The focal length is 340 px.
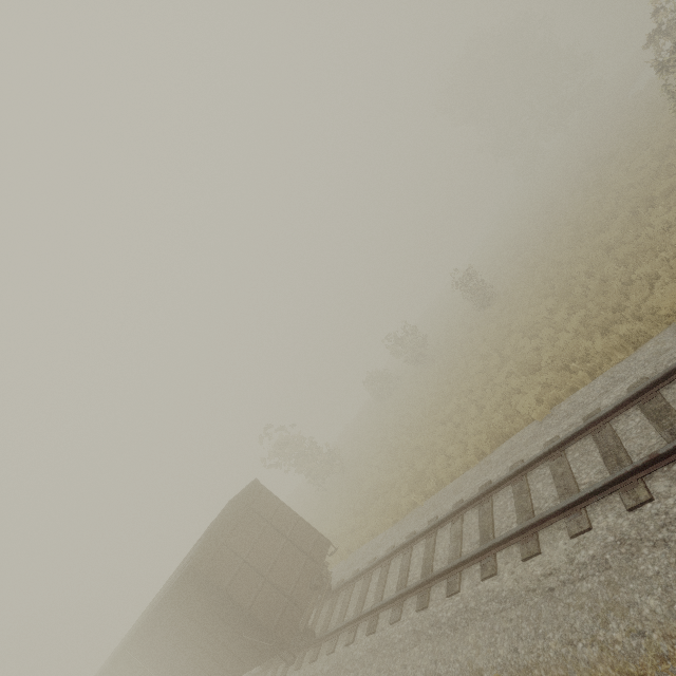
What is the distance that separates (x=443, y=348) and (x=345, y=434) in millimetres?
17493

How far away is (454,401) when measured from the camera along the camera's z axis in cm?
1527

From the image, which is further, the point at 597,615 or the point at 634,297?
the point at 634,297

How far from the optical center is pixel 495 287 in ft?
76.7

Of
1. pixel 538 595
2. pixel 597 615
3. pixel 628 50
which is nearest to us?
pixel 597 615

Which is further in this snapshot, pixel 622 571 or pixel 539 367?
pixel 539 367

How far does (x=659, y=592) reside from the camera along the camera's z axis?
437 cm

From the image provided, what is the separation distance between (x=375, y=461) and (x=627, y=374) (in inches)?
587

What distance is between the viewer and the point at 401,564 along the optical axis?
9.59 meters

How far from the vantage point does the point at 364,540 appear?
14.2m

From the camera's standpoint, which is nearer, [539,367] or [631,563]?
[631,563]

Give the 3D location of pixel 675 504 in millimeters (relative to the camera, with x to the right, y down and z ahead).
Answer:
(4750, 2342, 4758)

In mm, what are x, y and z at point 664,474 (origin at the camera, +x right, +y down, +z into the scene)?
(4972, 2080, 5141)

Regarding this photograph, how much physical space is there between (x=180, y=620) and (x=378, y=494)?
9254mm

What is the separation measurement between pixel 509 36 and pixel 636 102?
23.7 meters

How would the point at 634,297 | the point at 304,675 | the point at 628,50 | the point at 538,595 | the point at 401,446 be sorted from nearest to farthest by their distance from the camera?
the point at 538,595 → the point at 634,297 → the point at 304,675 → the point at 401,446 → the point at 628,50

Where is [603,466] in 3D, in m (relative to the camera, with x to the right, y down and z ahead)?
(4.84, 2.34, 6.16)

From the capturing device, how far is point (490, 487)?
8.20 m
